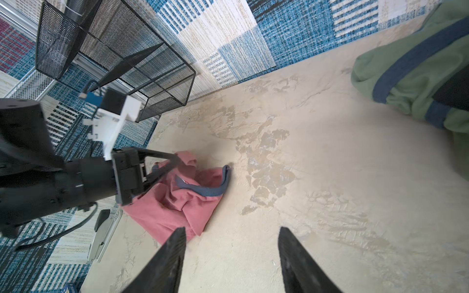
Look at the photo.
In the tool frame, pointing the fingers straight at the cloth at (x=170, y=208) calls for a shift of 13 cm left and 18 cm down.
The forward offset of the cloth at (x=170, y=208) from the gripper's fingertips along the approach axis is 19 cm.
